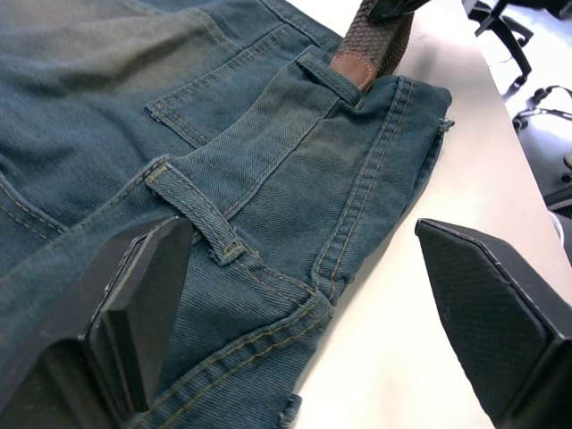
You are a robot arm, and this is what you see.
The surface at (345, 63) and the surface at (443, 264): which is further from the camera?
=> The surface at (345, 63).
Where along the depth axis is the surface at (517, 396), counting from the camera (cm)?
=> ~6.4 cm.
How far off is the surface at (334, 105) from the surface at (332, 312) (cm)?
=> ~14.1 cm.
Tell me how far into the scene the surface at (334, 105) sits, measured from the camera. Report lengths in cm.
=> ~23.5 cm.
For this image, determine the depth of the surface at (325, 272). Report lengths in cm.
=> ~16.6 cm.
